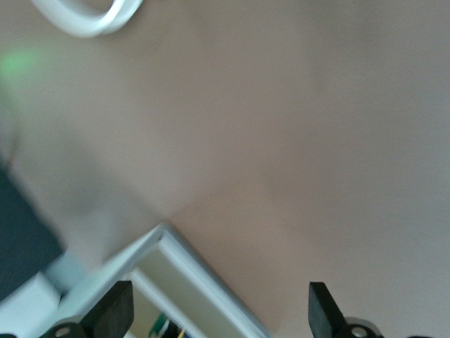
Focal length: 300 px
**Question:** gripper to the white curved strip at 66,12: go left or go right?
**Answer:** My answer: left.

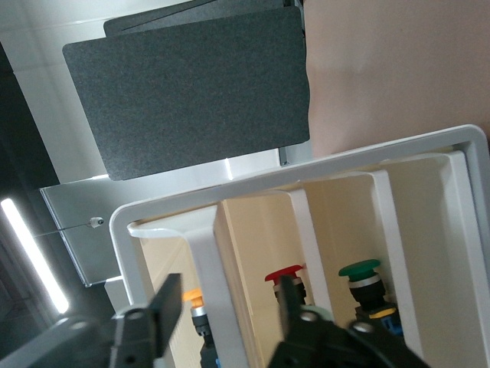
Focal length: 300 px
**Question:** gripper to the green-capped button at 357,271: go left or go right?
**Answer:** My answer: right.

